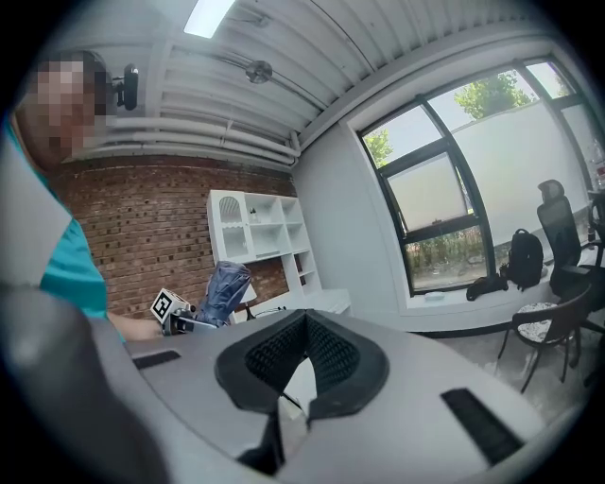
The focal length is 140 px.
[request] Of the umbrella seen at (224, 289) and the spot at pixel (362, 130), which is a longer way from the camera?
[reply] spot at pixel (362, 130)
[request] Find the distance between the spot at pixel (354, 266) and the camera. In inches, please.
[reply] 62.9
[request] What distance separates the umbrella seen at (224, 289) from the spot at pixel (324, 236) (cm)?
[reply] 164.2
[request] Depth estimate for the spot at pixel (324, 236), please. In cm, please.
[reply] 186.8
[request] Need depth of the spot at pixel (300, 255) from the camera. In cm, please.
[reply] 177.4
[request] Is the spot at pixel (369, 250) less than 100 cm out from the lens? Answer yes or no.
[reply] No
